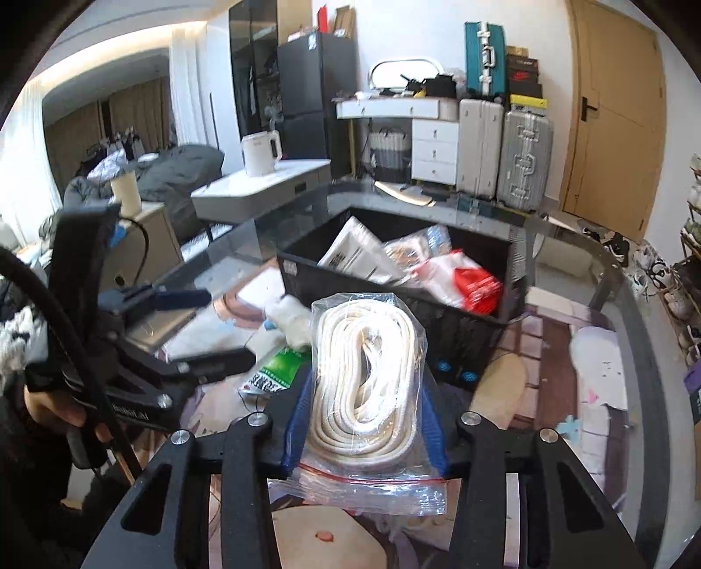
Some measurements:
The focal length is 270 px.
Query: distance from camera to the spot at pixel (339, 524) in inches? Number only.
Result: 4.7
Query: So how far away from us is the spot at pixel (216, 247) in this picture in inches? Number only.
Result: 15.7
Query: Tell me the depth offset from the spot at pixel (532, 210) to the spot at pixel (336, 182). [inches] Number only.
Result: -34.5
